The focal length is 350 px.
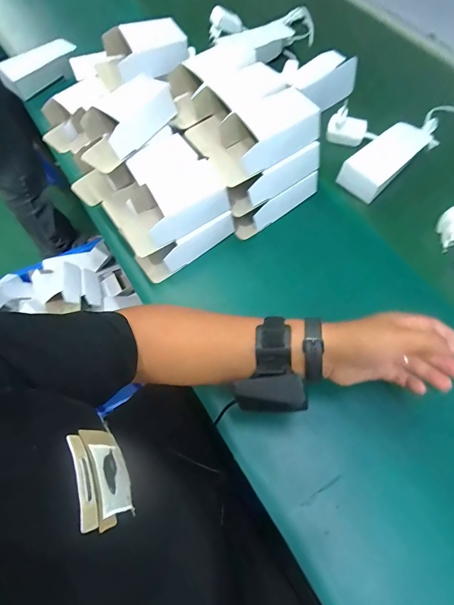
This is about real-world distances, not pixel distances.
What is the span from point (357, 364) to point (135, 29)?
2.003 ft

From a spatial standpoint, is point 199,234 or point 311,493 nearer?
point 311,493

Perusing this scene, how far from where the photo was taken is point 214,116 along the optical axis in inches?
20.41

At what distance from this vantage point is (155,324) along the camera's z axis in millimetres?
376

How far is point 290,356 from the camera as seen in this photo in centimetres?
35.2

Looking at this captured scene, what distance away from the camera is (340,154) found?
615mm

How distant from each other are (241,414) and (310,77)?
559mm

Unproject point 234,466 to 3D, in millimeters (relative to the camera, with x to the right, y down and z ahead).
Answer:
(11, 234, 507)

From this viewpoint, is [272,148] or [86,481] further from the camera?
[272,148]

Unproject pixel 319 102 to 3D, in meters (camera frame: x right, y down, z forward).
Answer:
(0.166, -0.357, 0.633)

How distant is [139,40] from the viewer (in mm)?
577

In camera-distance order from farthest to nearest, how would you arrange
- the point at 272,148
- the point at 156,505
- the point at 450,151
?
1. the point at 450,151
2. the point at 272,148
3. the point at 156,505

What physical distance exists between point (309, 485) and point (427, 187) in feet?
1.792

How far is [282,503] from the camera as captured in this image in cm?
38.7

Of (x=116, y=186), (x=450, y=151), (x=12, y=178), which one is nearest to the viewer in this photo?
(x=116, y=186)

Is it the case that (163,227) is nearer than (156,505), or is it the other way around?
(156,505)

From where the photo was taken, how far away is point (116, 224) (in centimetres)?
50.5

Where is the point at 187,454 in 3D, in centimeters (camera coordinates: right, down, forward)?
(-5.7, 21.6, 50.5)

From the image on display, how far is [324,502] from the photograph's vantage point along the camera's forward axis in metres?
0.382

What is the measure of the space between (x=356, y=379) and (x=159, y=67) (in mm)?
551

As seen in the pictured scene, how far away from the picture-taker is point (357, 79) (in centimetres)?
65.7

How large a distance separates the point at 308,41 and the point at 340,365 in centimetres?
76.1

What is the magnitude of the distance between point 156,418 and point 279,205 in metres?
0.355
